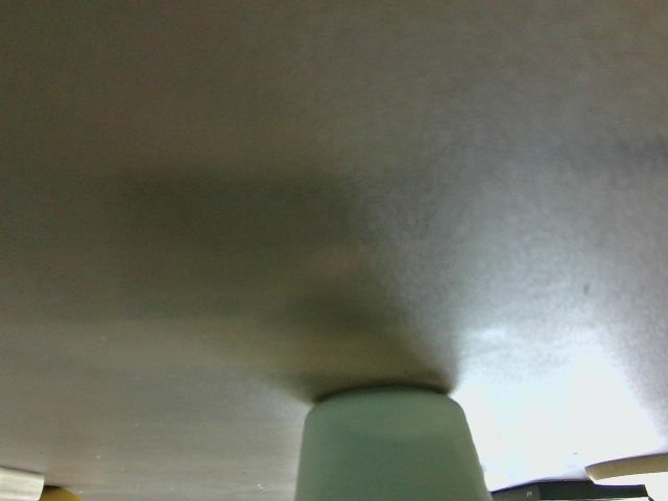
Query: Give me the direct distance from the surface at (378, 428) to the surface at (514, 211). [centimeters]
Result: It comes to 9.5cm.
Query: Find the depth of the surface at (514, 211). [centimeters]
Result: 7.2cm or so.
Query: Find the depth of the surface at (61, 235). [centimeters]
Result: The surface at (61, 235) sits about 7.4cm away.
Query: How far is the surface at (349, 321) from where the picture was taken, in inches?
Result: Around 4.2in.
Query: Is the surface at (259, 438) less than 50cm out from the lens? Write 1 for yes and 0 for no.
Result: 1
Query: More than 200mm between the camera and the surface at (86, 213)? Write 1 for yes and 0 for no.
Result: 0
